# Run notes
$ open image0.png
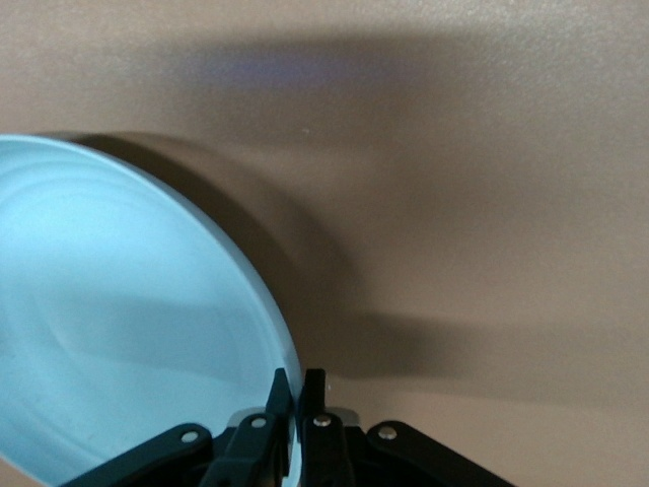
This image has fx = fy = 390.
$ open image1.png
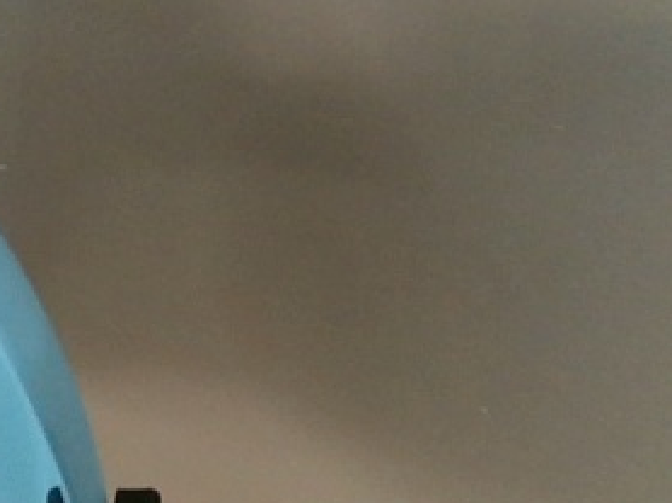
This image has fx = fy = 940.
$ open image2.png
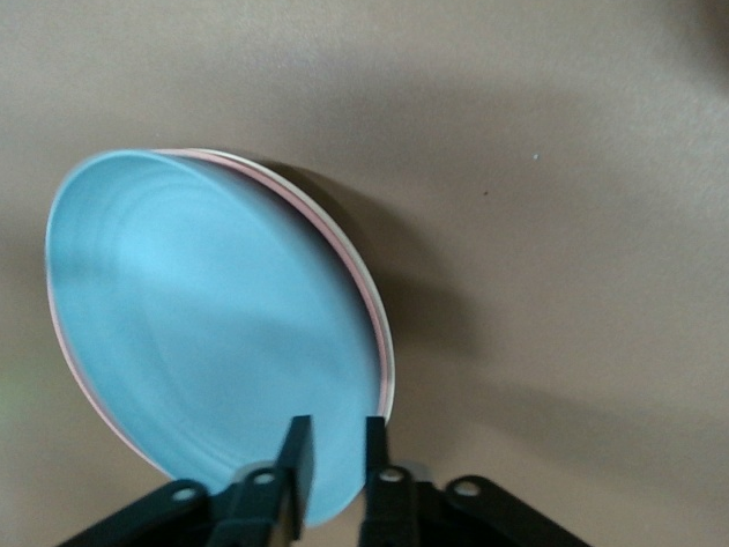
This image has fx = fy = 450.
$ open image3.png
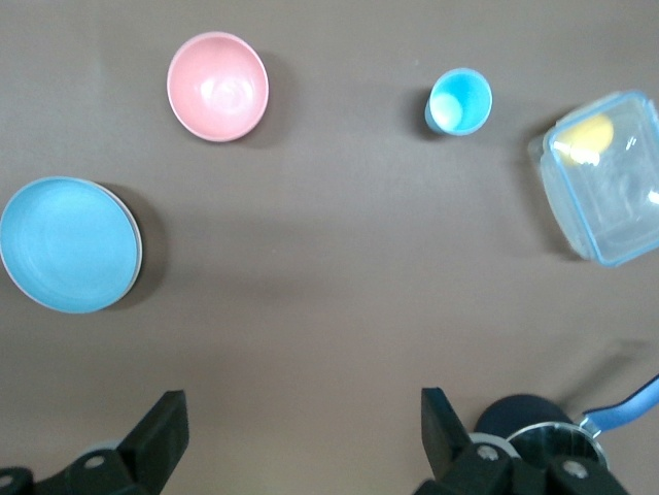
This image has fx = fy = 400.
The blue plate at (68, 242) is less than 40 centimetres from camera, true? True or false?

false

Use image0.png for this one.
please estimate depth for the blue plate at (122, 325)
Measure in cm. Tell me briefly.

18.2 centimetres, roughly.

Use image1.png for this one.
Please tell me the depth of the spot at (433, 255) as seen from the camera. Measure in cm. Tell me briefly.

34.9 centimetres, roughly.

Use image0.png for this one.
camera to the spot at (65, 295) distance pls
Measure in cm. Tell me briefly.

Roughly 18.2 centimetres from the viewpoint.

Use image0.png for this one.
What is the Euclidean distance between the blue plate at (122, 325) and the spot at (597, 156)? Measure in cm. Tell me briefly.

Estimated: 19.9 centimetres.

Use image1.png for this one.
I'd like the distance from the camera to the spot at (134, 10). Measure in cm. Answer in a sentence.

That's 33.7 centimetres.

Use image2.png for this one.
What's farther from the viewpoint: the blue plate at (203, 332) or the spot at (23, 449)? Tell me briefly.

The spot at (23, 449), by depth.

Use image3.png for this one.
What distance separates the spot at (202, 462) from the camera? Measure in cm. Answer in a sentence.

It's 67.0 centimetres away.

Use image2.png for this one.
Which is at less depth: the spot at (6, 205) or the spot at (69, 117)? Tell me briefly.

The spot at (69, 117), by the look of it.

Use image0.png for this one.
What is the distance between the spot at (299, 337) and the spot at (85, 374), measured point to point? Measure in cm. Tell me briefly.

Roughly 12.1 centimetres in a straight line.

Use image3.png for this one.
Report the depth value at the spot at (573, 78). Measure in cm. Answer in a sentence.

Its depth is about 55.8 centimetres.

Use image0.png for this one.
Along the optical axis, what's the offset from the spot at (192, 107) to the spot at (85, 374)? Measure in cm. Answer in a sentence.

The spot at (85, 374) is farther by 6.6 centimetres.

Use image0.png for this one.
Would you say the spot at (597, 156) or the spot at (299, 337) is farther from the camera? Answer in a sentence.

That's the spot at (299, 337).

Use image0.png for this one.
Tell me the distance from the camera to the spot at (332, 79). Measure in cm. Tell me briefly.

12.3 centimetres.

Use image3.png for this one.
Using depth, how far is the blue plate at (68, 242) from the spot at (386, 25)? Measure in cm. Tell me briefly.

Roughly 56.5 centimetres.

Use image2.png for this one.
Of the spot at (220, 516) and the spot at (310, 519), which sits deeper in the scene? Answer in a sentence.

The spot at (310, 519) is more distant.

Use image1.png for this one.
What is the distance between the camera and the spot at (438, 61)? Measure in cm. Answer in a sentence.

The depth is 32.0 centimetres.

